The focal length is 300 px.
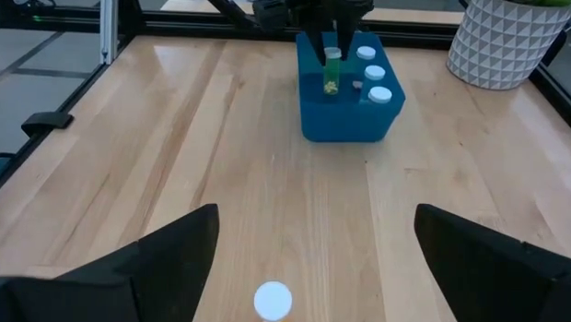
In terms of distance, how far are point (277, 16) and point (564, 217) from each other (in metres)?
0.38

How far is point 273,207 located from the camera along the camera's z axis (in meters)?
0.32

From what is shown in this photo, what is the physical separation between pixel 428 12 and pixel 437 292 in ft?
2.06

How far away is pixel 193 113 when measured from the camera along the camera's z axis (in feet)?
1.41

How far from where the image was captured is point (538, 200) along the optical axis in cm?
33.0

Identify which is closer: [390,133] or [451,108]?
[390,133]

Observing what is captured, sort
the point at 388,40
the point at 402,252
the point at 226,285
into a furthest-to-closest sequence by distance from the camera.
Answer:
the point at 388,40, the point at 402,252, the point at 226,285

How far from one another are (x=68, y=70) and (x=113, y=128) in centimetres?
214.8

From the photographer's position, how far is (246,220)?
1.019 feet

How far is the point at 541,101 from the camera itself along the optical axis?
456mm

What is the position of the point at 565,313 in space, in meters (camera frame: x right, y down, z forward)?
(0.052, 0.028, 0.054)

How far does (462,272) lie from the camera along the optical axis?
0.08m

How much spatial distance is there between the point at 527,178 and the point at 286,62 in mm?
389

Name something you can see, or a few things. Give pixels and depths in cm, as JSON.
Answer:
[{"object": "lone bottle", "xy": [272, 302], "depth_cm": 20.0}]

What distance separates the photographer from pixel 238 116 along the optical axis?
424 mm

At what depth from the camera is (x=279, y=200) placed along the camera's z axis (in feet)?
1.08

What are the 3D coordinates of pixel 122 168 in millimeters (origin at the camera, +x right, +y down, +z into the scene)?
(-195, 9, 357)

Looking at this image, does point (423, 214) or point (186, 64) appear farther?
point (186, 64)
